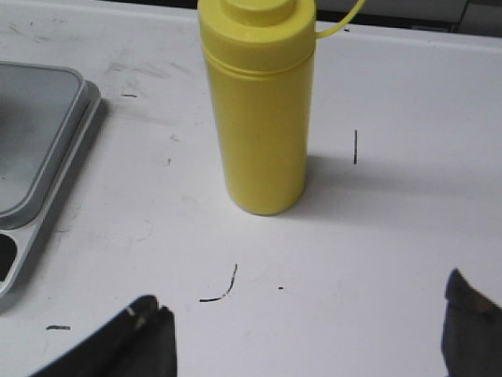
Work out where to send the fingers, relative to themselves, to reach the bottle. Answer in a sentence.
It needs 2.1 cm to the left, 6.6 cm up and 13.6 cm forward.
